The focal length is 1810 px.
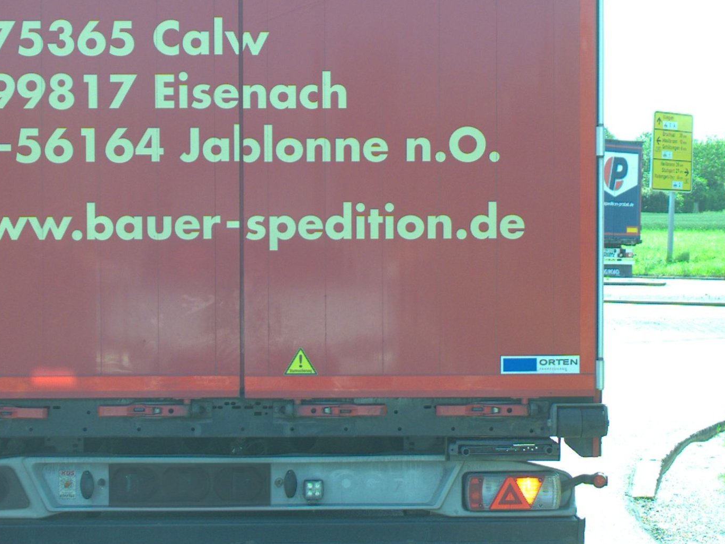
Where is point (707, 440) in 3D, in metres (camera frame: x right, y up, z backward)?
(2.48, -1.20, -13.12)

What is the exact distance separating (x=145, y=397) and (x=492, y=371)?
4.21 feet

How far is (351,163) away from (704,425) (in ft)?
29.7

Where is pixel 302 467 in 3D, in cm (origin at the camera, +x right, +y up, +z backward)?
(-28, -91, -845)

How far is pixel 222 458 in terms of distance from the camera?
850 centimetres

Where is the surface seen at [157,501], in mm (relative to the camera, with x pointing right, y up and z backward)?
(-736, -819, -6498)

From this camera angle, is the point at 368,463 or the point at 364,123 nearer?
the point at 364,123

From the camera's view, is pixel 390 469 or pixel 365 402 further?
pixel 390 469

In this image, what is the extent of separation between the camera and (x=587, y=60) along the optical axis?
20.4ft

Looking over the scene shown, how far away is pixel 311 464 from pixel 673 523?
2.63 metres

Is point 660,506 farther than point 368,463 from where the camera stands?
Yes

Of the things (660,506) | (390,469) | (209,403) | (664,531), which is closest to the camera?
(209,403)

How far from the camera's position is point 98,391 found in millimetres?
6282

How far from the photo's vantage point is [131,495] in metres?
6.48

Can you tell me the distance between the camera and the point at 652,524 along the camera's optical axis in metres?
9.86

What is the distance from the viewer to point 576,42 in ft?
20.7

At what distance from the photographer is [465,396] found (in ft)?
20.8

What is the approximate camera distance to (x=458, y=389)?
6.31m

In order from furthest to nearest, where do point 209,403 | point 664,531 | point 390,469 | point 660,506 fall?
point 660,506
point 664,531
point 390,469
point 209,403

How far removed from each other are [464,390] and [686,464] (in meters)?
6.16

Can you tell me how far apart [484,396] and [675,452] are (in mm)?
6209

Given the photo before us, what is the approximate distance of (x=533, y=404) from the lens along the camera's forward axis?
6.40m

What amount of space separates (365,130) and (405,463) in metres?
2.53
